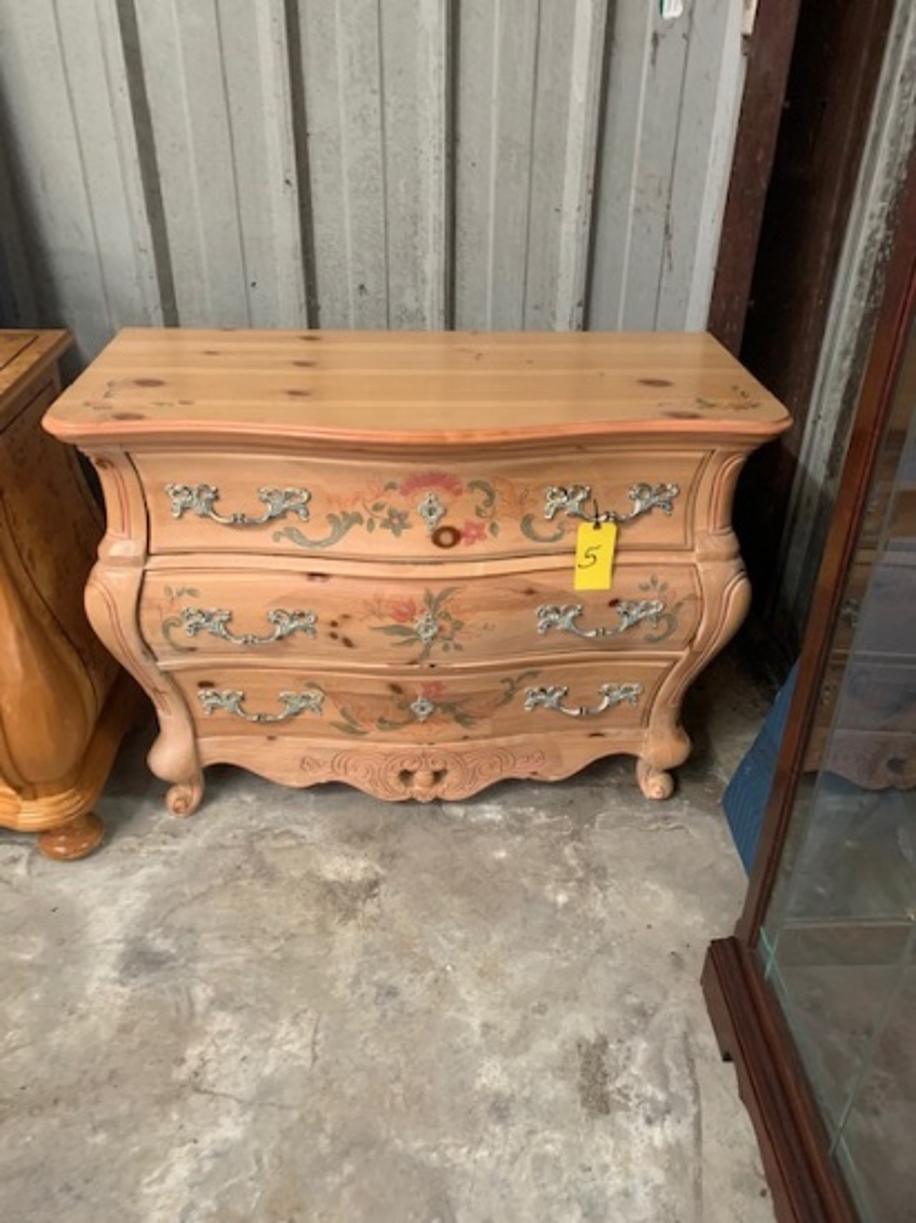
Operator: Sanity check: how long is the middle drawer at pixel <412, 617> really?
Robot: 0.82 m
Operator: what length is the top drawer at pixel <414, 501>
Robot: 0.76 m
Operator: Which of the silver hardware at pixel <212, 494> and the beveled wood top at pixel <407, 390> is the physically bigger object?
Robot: the beveled wood top
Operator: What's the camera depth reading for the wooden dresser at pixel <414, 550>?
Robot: 1.91 m
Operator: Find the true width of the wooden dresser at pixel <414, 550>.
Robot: 0.92 m
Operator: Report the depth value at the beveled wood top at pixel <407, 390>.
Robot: 1.92 m
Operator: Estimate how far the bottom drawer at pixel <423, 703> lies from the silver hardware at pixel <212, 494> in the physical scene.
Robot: 0.46 m
